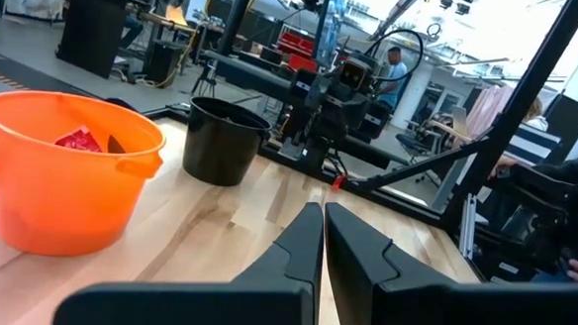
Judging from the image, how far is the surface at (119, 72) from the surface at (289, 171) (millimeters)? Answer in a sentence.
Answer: As the crow flies, the surface at (119, 72) to the surface at (289, 171) is 4296 millimeters.
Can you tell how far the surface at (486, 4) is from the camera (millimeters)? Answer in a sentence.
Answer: The estimated depth of the surface at (486, 4) from the camera is 4263 millimeters.
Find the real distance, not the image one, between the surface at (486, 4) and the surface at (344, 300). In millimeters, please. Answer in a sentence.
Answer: Going straight from the surface at (486, 4) to the surface at (344, 300) covers 5429 millimeters.
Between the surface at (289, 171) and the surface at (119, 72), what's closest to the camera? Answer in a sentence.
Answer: Between the surface at (289, 171) and the surface at (119, 72), the one more in the foreground is the surface at (289, 171).
